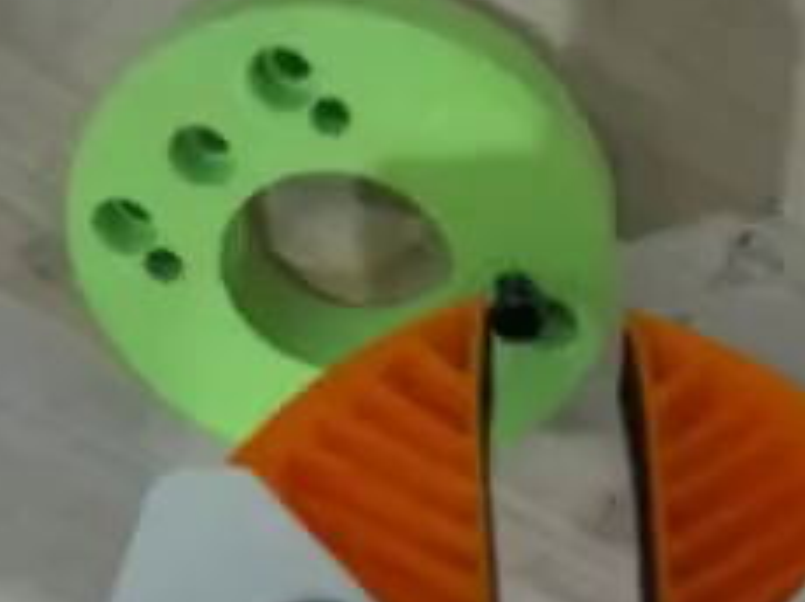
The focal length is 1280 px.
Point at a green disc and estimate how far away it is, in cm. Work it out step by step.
Pixel: (334, 71)
Opposite edges: (71, 206), (610, 206)
Apparent size = 610 − 71 = 539 px
Actual size ≈ 8.5 cm
Distance from the camera = focal length × actual size / apparent size = 1280 × 8.5 / 539 = 20.2 cm
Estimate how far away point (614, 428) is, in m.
0.245
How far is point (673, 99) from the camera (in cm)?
20.7
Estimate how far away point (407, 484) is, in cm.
16.4
